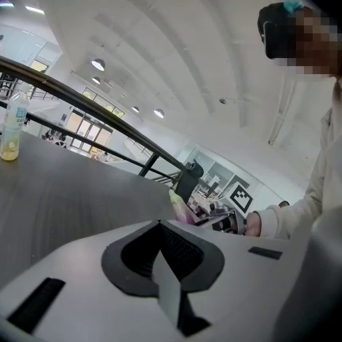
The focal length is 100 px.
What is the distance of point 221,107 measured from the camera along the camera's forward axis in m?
3.203

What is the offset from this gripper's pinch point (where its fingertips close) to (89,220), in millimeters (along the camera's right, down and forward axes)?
(-204, 81, 88)

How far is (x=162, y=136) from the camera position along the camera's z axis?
535.9cm

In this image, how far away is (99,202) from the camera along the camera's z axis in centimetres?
27.3

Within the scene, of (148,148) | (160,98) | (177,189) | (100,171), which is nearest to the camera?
(100,171)

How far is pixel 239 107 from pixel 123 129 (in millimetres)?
3457

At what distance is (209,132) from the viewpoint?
3.891m

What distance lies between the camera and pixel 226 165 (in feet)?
14.623

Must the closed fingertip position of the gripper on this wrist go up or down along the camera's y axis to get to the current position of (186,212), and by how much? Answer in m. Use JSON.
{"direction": "down", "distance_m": 0.045}

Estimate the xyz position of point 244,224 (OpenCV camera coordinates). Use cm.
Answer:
(15.8, 11.2, 18.0)

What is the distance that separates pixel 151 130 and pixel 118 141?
2487mm

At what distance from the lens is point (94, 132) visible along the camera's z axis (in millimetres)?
5352

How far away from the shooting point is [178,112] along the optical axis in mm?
5060

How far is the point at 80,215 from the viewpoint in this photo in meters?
0.188

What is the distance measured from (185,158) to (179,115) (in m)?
2.321

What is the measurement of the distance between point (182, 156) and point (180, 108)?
247.1cm

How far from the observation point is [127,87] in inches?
177.39

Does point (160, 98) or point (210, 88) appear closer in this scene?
point (210, 88)

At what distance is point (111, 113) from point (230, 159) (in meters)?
3.614

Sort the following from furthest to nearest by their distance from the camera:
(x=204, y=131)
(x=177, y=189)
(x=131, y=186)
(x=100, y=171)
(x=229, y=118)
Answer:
(x=204, y=131)
(x=229, y=118)
(x=177, y=189)
(x=131, y=186)
(x=100, y=171)

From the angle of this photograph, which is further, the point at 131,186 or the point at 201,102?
the point at 201,102

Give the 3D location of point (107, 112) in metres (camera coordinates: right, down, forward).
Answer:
(-0.377, -0.361, 0.480)

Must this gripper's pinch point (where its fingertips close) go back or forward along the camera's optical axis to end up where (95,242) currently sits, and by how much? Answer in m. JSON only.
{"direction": "back", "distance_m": 0.063}

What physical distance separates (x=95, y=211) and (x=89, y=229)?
2.65 inches

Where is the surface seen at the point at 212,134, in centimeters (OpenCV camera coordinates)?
(168.8, -144.1, 379.7)

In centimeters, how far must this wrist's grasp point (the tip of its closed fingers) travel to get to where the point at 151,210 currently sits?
37.7

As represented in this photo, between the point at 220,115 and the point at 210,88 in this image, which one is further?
the point at 220,115
